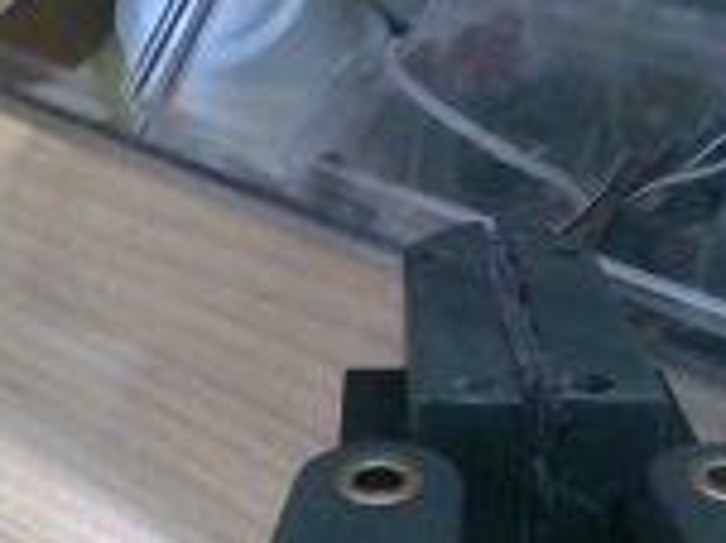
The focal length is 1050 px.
[INFO] 3D dist the surface at [93, 410] to the surface at [310, 218]: 10.5cm
[INFO] the surface at [627, 382] depth value: 8.1cm
[INFO] the surface at [324, 185] vs the surface at [40, 526] farther: The surface at [40, 526]
[INFO] the surface at [723, 261] camera depth: 13.6cm
[INFO] the surface at [367, 151] camera range: 15.4cm
